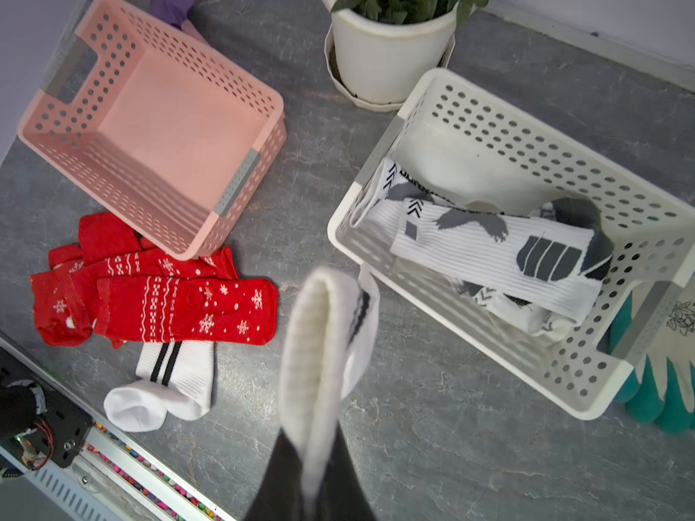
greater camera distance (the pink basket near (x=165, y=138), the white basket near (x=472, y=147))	The pink basket.
